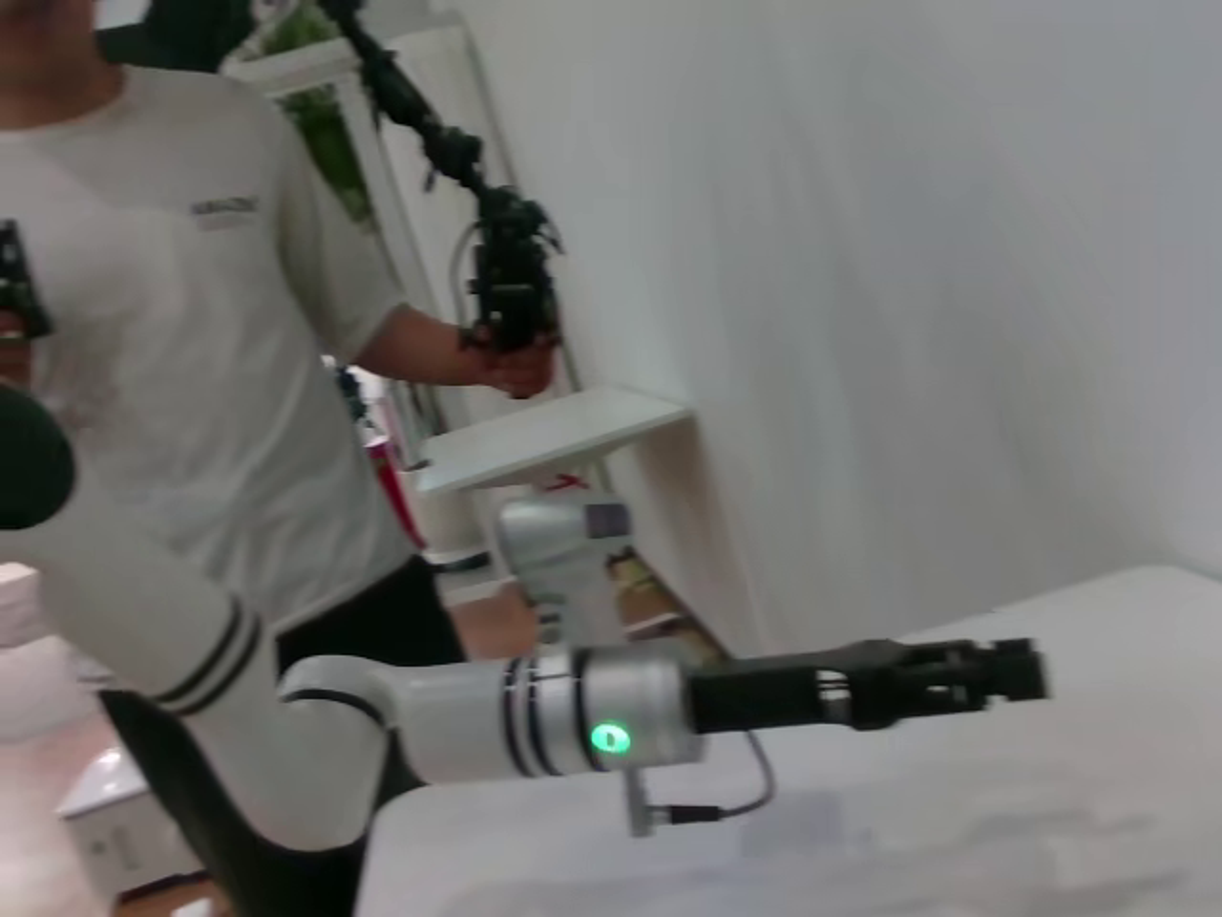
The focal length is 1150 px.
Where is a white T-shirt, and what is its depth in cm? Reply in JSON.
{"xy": [201, 266], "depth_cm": 100.9}
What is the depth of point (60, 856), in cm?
235.1
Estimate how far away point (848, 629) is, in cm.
159.8
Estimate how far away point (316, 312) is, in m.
1.132
